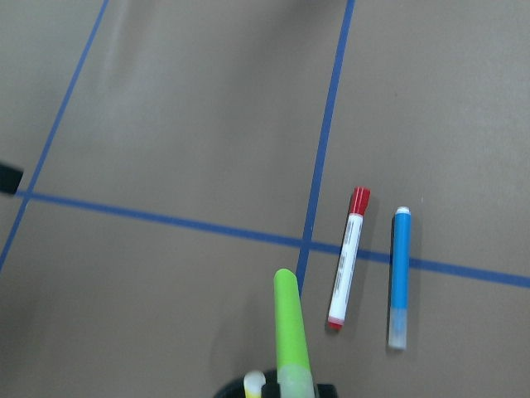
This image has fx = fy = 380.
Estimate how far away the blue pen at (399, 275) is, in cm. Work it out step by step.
Physical size ≈ 13.6 cm
Endpoints: (397, 348), (402, 206)
Size in pixels = √((402 − 397)² + (348 − 206)²) = 142 px
Depth = focal length × physical size ÷ size in pixels = 380 × 13.6 ÷ 142 = 36.4 cm
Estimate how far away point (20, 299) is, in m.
0.49
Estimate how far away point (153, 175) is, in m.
0.49
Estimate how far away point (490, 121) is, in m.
0.40
